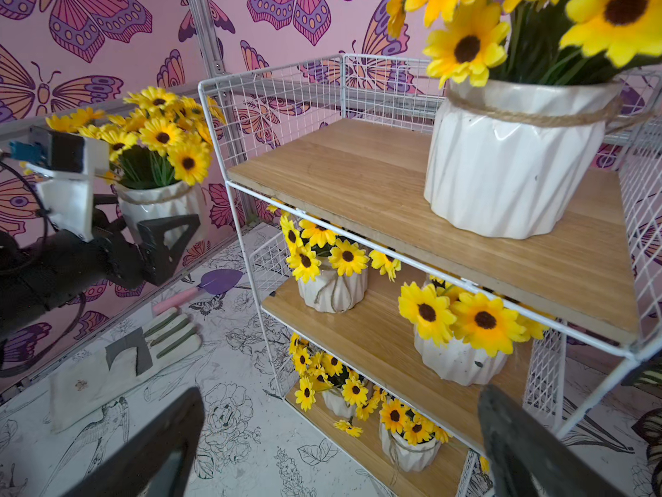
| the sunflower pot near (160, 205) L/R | left |
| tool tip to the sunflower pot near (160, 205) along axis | 233 mm |
